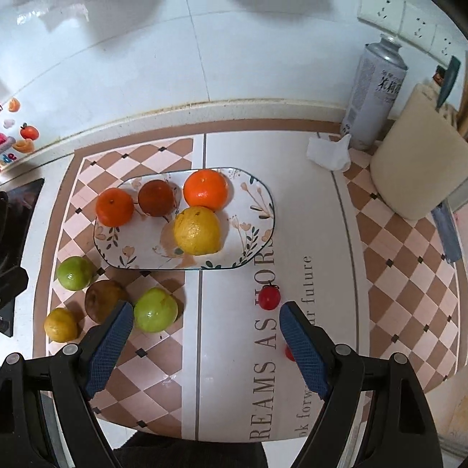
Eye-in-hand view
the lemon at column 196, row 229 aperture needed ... 6 cm
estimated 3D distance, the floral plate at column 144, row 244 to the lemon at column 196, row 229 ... 11 cm
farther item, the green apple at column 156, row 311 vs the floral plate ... The floral plate
